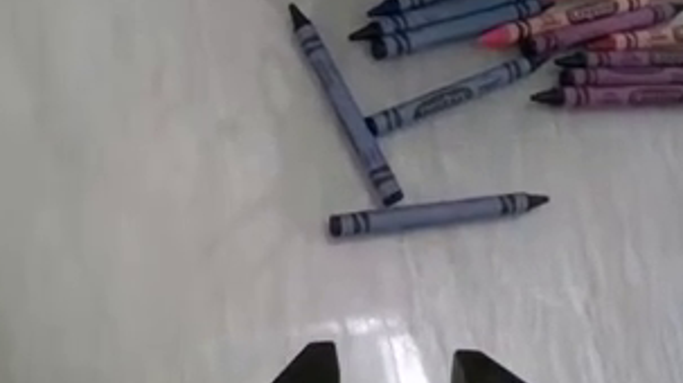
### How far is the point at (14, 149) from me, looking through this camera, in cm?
24.1 centimeters

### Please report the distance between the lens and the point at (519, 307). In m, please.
0.265 meters

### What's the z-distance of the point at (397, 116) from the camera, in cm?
29.4 centimeters

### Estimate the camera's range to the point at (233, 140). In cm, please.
26.8 centimeters

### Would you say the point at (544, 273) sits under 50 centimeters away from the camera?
yep

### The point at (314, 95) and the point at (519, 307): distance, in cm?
11.2 centimeters

